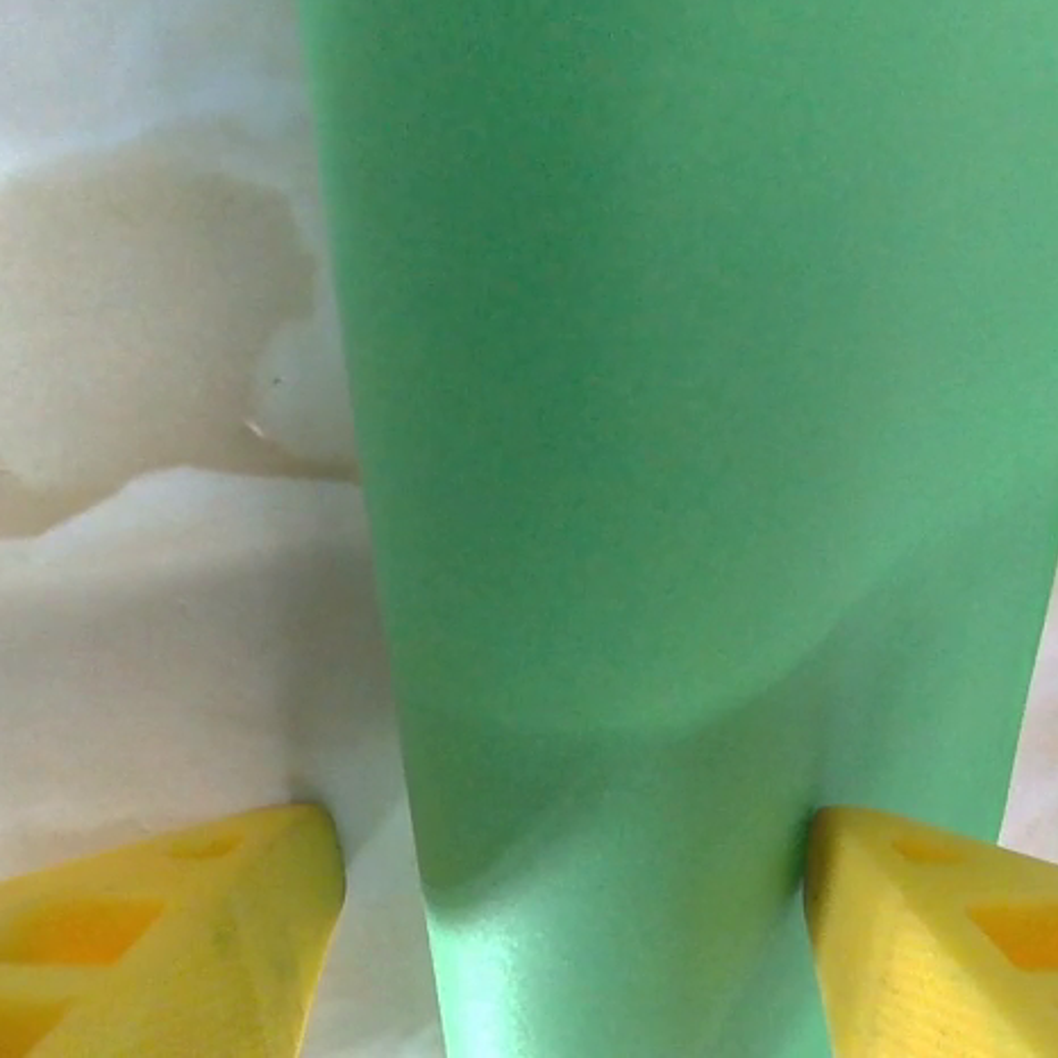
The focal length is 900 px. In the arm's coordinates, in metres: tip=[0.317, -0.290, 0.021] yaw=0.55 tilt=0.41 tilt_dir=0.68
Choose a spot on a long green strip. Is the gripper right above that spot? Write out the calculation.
Long green strip: pixel (725, 262)
Spot straight below the gripper: (564, 846)
Offset right in the picture ≈ 0.012 m
Offset up in the picture ≈ 0.060 m
Picture right, in the arm's axes = (cos(yaw), sin(yaw)) = (cos(0.55), sin(0.55)) = (0.853, 0.523)
Picture up, in the arm's axes = (-sin(yaw), cos(yaw)) = (-0.523, 0.853)
Move = offset right * picture right + offset up * picture up = 0.012 * (0.853, 0.523) + 0.060 * (-0.523, 0.853) = (-0.021, 0.057) m
Goal = tip + move = (0.317, -0.290) + (-0.021, 0.057) = (0.296, -0.233) m
Distance to move = sqrt((-0.021)^2 + 0.057^2) = 0.061 m
Lined up (within 0.02 m)? 0.061 >= 0.02, so no
